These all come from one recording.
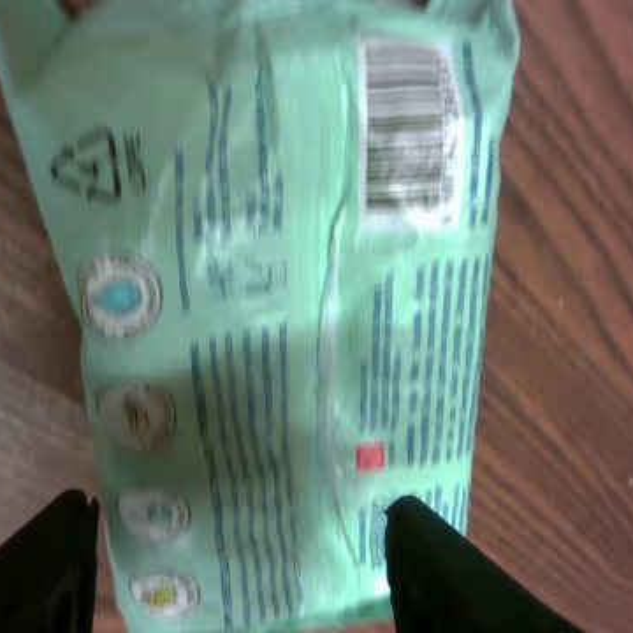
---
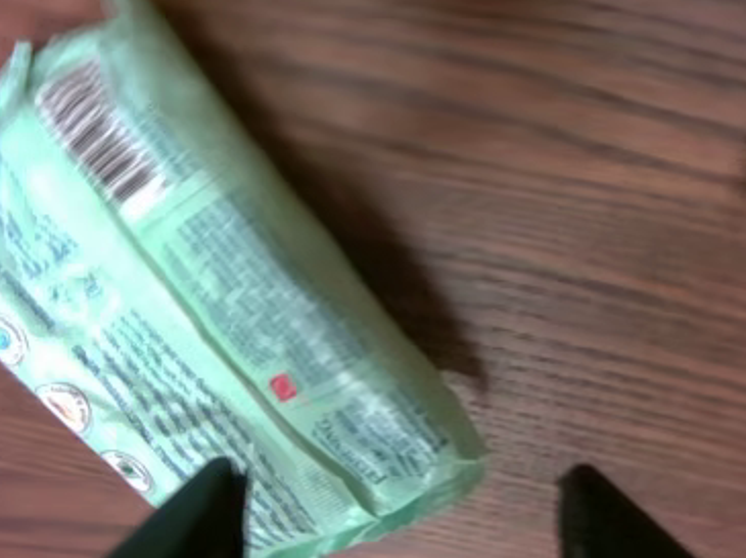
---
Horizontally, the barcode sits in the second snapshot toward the left.
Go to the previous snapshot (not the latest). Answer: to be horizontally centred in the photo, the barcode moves left.
